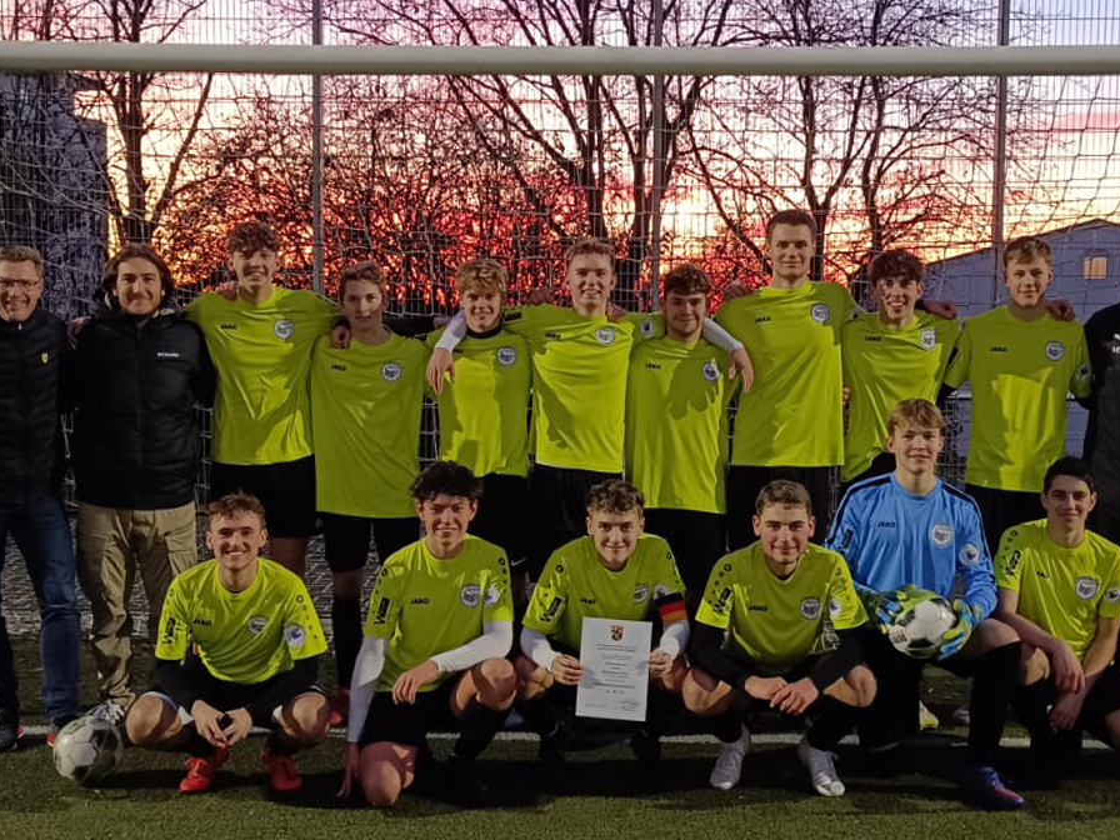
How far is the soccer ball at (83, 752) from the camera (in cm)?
329.7
